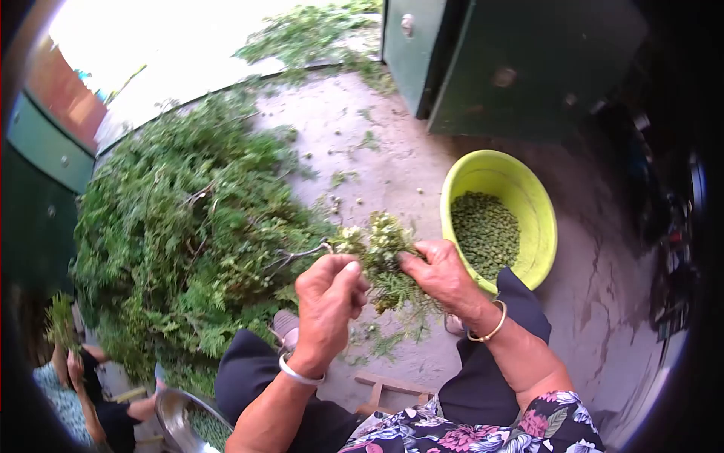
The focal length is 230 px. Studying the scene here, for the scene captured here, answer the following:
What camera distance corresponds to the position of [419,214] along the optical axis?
77.5 cm

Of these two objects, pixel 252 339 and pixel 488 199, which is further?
pixel 488 199

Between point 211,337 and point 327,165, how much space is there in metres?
0.663

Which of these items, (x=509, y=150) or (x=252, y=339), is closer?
(x=252, y=339)

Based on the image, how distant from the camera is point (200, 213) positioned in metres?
0.617

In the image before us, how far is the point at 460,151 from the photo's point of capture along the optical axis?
0.870m

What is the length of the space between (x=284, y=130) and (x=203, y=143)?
317mm

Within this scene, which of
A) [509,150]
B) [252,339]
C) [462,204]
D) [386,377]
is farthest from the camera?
[509,150]

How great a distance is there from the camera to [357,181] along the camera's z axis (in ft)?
2.620

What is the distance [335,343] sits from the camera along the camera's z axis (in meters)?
0.212

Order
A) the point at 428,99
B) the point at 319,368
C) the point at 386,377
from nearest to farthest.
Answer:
the point at 319,368 < the point at 386,377 < the point at 428,99

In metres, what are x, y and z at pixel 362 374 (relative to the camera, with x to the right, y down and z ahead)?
(0.032, 0.483, 0.595)

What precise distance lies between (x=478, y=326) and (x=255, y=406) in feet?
0.934

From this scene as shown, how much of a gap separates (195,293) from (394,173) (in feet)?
2.458

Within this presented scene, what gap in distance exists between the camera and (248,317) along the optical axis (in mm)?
585

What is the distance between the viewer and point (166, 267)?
0.535m

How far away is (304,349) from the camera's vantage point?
0.673 feet

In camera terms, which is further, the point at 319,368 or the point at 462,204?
the point at 462,204

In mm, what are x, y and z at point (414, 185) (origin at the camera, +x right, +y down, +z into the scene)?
(223, -114, 805)

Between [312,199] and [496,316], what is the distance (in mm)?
660

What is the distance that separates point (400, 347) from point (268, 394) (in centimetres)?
54.8

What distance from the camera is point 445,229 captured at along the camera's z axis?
0.577m

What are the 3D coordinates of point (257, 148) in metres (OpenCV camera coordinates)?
(-0.319, -0.231, 0.714)
